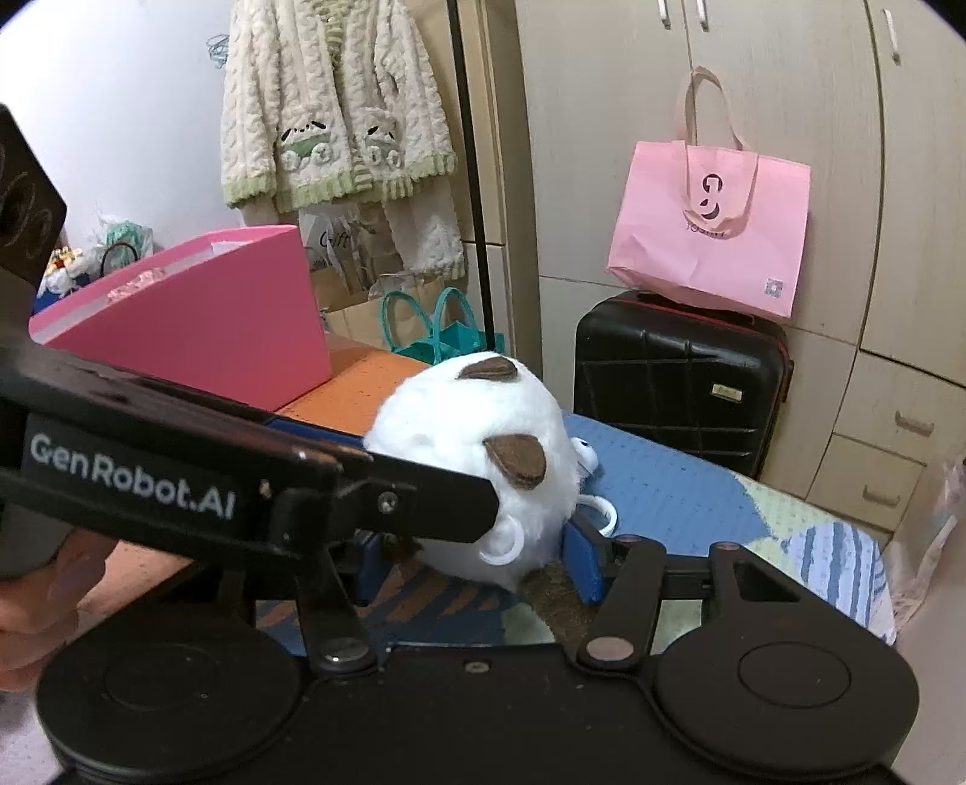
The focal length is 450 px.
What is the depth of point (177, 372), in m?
0.217
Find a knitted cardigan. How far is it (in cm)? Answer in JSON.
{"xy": [310, 131], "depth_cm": 78.7}
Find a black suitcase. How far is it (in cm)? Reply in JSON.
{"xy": [692, 380], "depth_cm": 62.3}
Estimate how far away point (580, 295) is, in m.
0.935
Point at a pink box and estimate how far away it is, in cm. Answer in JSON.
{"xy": [219, 314], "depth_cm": 22.8}
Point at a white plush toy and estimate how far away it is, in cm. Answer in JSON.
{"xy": [481, 415], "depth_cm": 12.5}
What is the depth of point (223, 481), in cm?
6.2
